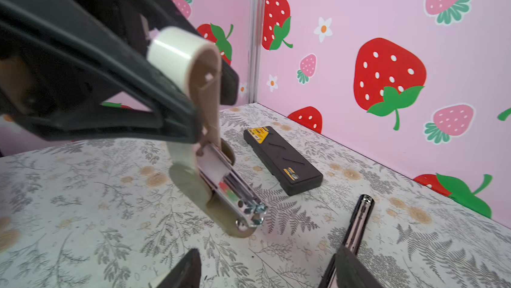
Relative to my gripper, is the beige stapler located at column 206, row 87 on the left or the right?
left
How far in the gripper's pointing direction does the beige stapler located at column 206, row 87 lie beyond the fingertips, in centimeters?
1.5
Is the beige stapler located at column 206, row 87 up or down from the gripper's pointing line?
up
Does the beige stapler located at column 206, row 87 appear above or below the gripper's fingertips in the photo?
above
